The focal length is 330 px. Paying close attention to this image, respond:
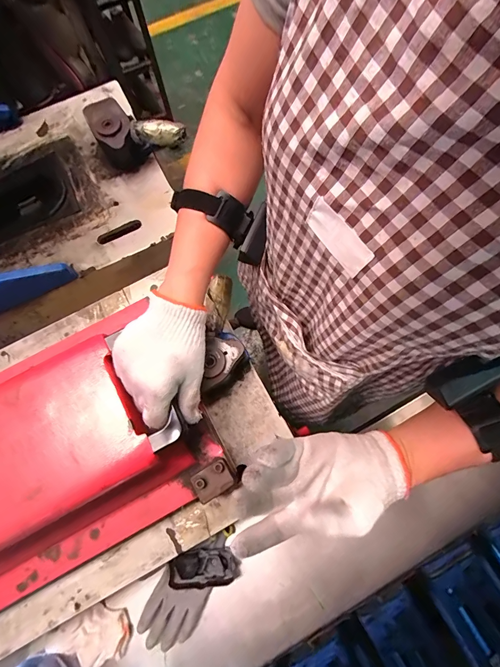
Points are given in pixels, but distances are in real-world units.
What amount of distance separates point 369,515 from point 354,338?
0.533 ft

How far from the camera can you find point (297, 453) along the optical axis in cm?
33.3

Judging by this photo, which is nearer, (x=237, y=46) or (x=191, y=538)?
(x=237, y=46)

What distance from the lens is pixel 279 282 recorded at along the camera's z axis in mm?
368

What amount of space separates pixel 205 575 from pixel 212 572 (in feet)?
0.042

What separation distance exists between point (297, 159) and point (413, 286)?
12.1 cm

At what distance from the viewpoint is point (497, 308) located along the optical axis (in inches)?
7.49

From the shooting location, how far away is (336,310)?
0.961 ft

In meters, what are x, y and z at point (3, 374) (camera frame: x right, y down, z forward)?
(-0.357, 0.059, 0.475)

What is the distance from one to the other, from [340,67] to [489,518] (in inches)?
29.95

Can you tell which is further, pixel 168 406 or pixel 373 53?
pixel 168 406

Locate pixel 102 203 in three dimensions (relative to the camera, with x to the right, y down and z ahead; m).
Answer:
(-0.272, -0.241, 0.607)

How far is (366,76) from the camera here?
0.183 m

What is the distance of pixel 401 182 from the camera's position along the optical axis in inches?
7.72

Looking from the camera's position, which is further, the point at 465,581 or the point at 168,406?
the point at 465,581

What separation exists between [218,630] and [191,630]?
1.79 inches

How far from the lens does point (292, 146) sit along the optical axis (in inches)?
9.17

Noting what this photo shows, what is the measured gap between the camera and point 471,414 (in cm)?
31.6

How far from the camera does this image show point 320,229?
250mm

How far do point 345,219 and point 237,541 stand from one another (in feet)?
0.937

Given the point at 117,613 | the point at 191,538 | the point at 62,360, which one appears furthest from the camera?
the point at 117,613

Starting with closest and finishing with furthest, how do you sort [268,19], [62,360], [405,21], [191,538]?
[405,21]
[268,19]
[62,360]
[191,538]

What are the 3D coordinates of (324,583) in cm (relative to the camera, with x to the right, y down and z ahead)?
(13.1, 43.7, 57.3)
